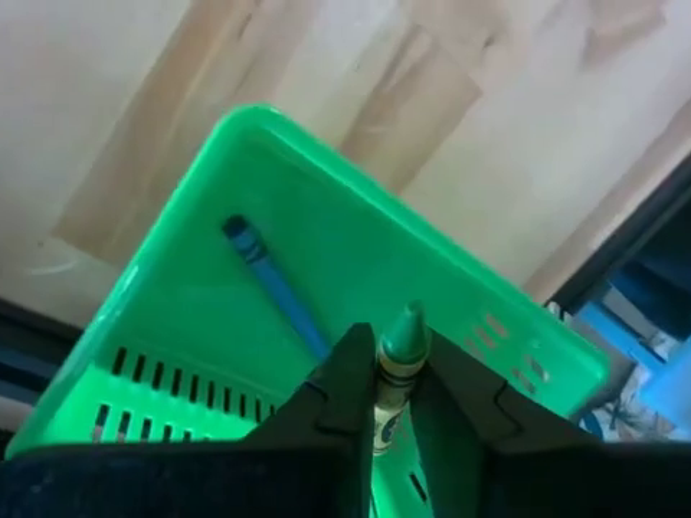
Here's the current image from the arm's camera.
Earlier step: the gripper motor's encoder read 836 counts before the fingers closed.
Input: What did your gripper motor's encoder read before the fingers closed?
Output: It read 836 counts before the fingers closed.
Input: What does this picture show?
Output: It shows a gripper holding a green crayon above a green plastic basket that has a blue crayon in it.
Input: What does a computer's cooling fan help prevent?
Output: It helps keep the computer's components from overheating.
Input: Compute the norm of the vector from point (333, 68) to the green crayon at (395, 370).
Output: 0.105m
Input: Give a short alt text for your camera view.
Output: Gripper holding crayon over green basket
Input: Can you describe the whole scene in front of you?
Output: My dark gripper is holding a green-tipped crayon with a pale wrapper over a bright green plastic basket. A blue crayon lies inside the basket, which has slots in its sides and sits on a light wood-grain surface. Some blue and dark items are partly visible at the right edge.
